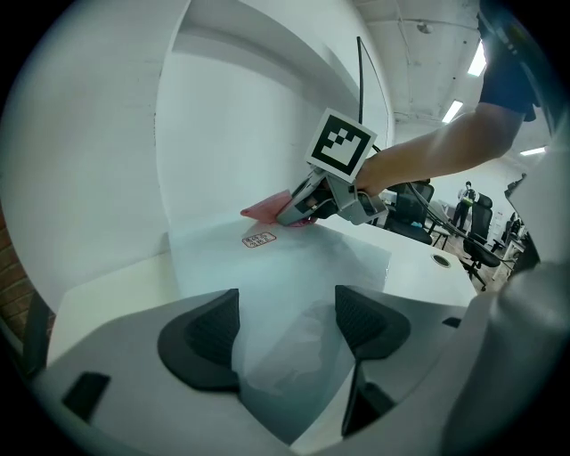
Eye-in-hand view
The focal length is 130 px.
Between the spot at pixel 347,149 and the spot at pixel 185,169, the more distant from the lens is the spot at pixel 185,169.
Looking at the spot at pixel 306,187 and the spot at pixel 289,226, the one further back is the spot at pixel 289,226.
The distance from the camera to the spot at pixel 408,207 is 1172 millimeters.
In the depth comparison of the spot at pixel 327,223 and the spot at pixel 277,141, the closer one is the spot at pixel 327,223.
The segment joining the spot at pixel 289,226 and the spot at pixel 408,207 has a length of 1639 millimeters.
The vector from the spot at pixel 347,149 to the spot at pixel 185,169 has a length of 462 millimeters.
